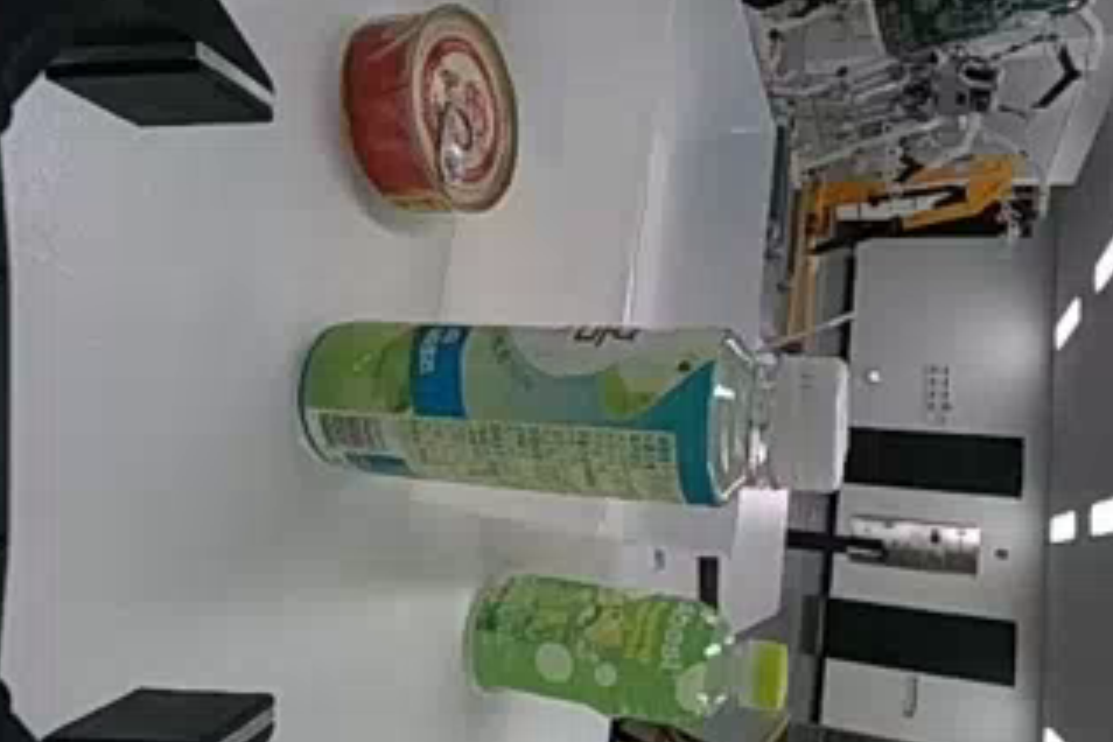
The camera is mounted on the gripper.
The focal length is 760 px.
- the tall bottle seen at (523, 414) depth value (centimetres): 24.0
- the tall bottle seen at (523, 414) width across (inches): 2.1
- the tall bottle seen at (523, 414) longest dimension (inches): 7.4
